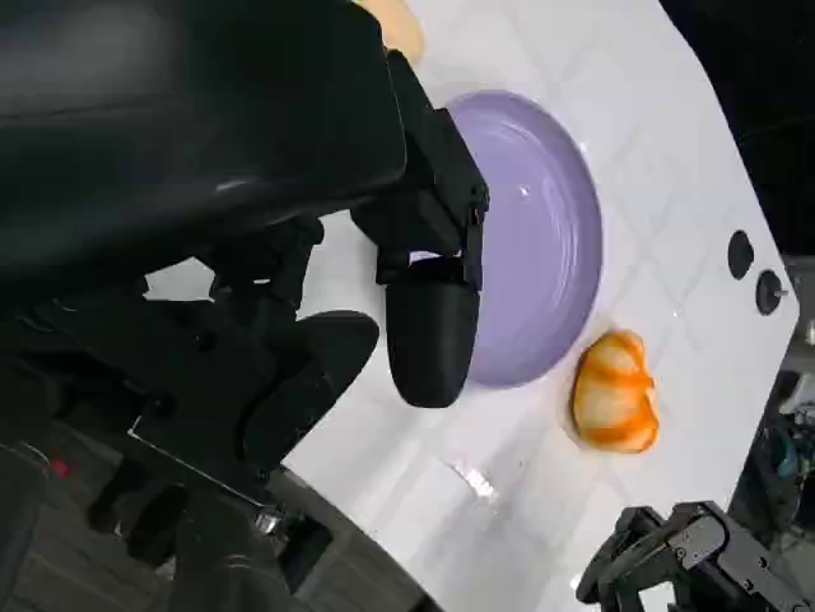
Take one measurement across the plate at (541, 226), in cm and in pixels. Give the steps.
Real size ≈ 19.6 cm
Opposite edges: (519, 96), (541, 373)
Size in pixels = sqrt((541 - 519)^2 + (373 - 96)^2) = 278 px
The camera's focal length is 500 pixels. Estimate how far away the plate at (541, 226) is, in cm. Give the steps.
Distance from the camera = focal length * real size / size in pixels = 500 * 19.6 / 278 = 35.3 cm
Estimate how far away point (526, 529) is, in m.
0.389
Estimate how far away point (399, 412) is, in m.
0.319
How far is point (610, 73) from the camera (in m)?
0.434
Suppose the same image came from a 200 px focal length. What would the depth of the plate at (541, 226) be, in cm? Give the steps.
Distance from the camera = focal length * real size / size in pixels = 200 * 19.6 / 278 = 14.1 cm
